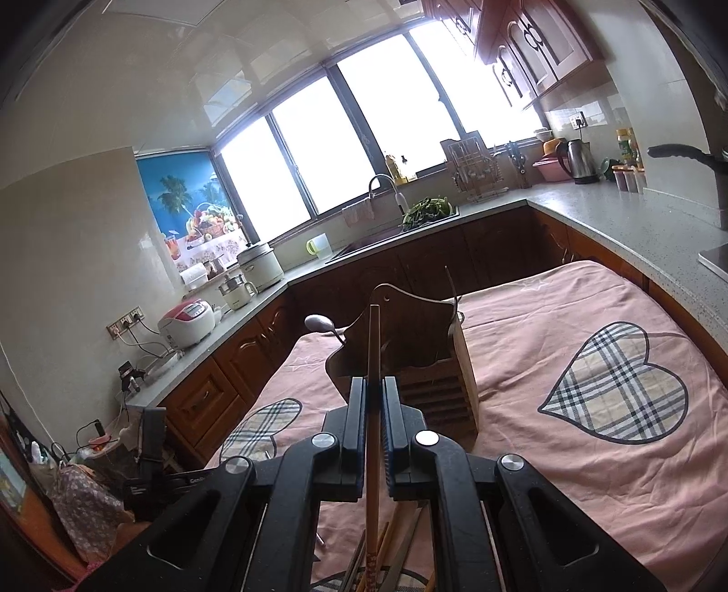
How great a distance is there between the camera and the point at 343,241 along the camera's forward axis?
202.4 centimetres

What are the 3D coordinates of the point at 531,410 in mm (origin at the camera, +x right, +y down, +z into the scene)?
(192, 117, 278)

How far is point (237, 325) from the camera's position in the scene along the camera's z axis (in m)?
1.269

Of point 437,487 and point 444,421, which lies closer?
point 437,487

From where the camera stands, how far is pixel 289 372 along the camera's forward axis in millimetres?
637

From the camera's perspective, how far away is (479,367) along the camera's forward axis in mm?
390

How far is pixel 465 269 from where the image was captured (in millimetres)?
1346

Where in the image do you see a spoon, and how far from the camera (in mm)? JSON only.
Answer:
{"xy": [320, 324], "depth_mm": 340}

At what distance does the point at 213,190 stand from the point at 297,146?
85.7 centimetres

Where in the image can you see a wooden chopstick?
(374,360)

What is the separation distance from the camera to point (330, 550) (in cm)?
21.5

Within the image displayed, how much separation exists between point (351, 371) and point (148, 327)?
1.553m

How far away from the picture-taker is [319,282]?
160.6 cm

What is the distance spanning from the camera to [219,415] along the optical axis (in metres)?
1.041

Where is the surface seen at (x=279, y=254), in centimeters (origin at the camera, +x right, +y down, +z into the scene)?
(-77.6, -49.3, 227.8)

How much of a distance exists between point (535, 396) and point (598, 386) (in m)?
0.085

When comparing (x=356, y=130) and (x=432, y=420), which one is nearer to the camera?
(x=432, y=420)

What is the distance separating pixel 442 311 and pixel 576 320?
262 mm

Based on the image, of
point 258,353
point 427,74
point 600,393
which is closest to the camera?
point 600,393
